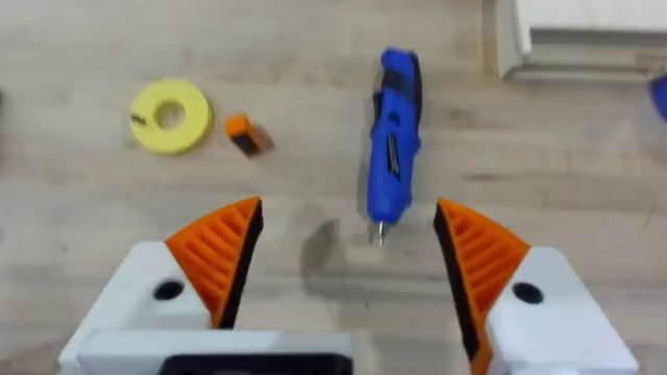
From the point at (x=309, y=329), how far is the point at (x=357, y=329)? Use inches. Digits only.
2.1
What depth would a depth sensor at the camera report for the point at (x=237, y=142)? Use inches. Digits only.
14.7
From this vantage point, how far off is the point at (x=132, y=109)? Use inches. Digits only.
17.1
How far apart, point to point, are the point at (x=397, y=58) and the point at (x=320, y=177)? Use inches. Digits only.
6.3
Distance from the point at (x=237, y=142) to the point at (x=132, y=109)? Use inches. Digits only.
6.1
How far into the scene is the point at (x=320, y=177), counting from the camera? Use inches. Digits only.
17.1
What is the distance between the camera and the point at (x=56, y=95)? Use inches. Digits only.
17.9
How far away does the point at (x=309, y=329) sit from the point where this was shot? Use inches. Digits only.
16.0
